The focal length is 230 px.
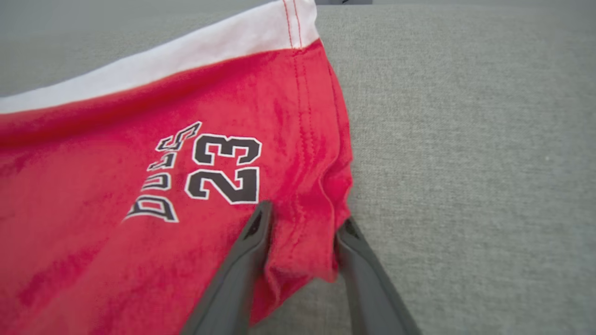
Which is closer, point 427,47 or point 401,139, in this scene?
point 401,139

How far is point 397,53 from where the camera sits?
0.139 meters

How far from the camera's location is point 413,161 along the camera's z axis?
0.103 metres

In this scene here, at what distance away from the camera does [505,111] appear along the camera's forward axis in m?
0.109

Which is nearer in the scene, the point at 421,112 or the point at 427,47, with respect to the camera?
the point at 421,112

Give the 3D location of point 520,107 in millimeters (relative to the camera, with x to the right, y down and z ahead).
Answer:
(111, -40, 109)

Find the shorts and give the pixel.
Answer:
(140, 186)

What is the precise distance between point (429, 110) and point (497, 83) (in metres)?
0.044

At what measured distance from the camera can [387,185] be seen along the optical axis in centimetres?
9.8

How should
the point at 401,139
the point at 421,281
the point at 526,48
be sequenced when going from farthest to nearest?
the point at 526,48 > the point at 401,139 > the point at 421,281

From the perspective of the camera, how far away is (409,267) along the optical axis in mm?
84

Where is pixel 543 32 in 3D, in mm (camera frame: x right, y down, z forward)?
(159, -100, 136)

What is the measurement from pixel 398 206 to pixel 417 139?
0.037 m

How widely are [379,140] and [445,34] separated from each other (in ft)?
0.339

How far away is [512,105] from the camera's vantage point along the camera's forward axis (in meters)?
0.110

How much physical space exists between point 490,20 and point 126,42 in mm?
309

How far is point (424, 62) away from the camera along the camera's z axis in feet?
0.437

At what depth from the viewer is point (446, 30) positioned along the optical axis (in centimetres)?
14.6
